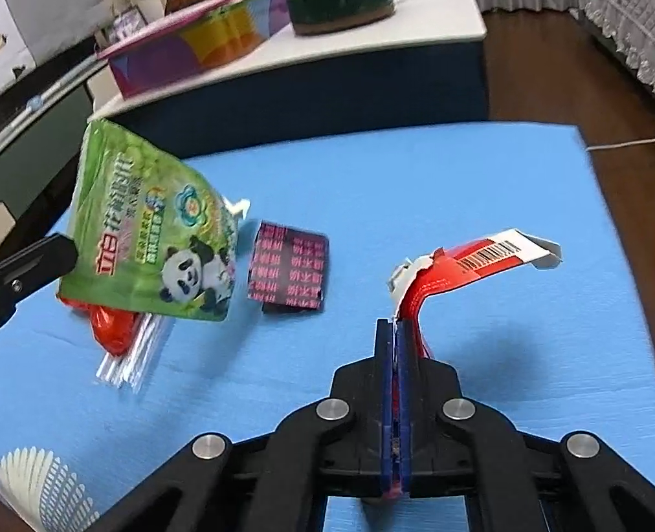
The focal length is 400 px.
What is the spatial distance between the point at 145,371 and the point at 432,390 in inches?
10.71

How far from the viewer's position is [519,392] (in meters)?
0.198

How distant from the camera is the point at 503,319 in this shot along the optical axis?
233 mm

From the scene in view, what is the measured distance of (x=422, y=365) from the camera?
9.6cm

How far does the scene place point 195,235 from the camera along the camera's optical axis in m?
0.242

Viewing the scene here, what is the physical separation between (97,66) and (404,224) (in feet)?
5.577

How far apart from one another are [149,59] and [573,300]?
1.874 ft

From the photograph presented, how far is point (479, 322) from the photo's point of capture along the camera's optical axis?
0.237 metres

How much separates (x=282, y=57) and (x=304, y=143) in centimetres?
10.7

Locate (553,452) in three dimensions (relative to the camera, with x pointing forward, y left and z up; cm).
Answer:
(6.5, -4.4, -4.0)

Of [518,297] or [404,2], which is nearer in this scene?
[518,297]

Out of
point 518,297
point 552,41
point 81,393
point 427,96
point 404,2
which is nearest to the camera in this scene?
point 518,297

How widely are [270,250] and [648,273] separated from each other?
2.073ft

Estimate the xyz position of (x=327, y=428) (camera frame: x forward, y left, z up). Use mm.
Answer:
(76, 1, -33)

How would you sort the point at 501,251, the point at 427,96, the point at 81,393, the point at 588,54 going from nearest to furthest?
the point at 501,251 → the point at 81,393 → the point at 427,96 → the point at 588,54

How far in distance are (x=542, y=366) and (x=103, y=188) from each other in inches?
10.48

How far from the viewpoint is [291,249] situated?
0.970 ft

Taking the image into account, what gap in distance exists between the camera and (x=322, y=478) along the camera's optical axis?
0.069 m

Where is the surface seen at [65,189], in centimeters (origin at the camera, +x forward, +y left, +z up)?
(131.3, 105.8, 27.1)

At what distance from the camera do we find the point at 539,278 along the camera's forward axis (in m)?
0.242

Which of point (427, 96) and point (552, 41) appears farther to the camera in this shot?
point (552, 41)

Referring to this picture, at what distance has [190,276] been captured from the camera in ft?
0.780

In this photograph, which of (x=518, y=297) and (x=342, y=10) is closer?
(x=518, y=297)
